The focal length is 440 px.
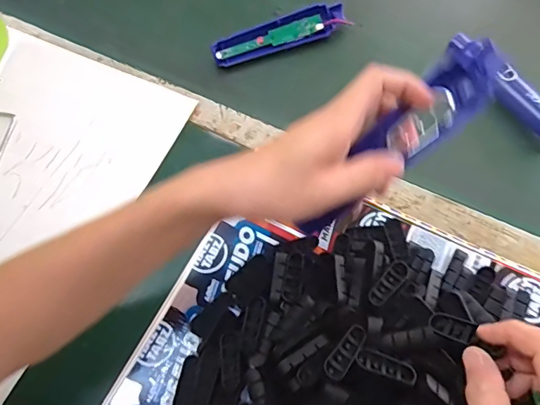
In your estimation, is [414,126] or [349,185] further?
[414,126]

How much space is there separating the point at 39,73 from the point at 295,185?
0.43m

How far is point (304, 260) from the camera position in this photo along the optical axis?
41.6 centimetres

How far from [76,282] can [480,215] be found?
38.1 centimetres

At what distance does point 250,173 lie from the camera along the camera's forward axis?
10.78 inches

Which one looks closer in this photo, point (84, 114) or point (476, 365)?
point (476, 365)

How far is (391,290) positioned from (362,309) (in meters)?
0.03

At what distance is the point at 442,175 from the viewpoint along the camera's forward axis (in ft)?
1.86

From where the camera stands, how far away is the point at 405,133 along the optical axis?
12.16 inches

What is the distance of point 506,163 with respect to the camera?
0.54 metres

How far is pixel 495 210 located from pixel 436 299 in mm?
216

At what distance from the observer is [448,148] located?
56.0cm

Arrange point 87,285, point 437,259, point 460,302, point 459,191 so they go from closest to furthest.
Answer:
point 87,285
point 460,302
point 437,259
point 459,191

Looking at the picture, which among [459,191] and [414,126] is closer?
[414,126]

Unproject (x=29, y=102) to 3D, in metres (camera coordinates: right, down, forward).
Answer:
(-0.283, -0.118, 0.521)

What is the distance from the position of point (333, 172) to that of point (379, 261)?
0.15m

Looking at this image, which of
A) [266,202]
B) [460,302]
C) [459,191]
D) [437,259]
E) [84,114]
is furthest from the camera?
[459,191]

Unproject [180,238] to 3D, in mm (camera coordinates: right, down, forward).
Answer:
(-61, 25, 301)

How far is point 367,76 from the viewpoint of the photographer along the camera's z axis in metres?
0.28

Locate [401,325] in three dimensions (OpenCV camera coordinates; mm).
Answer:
(114, 107, 384)

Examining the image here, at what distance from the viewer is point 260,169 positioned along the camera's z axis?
0.27 meters

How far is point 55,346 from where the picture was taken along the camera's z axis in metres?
0.33

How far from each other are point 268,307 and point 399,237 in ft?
0.46
